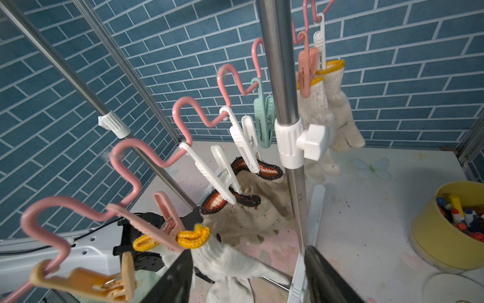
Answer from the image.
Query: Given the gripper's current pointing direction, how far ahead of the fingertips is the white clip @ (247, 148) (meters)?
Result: 0.115 meters
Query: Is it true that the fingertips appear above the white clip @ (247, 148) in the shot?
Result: no
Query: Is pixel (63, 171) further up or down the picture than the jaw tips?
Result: up
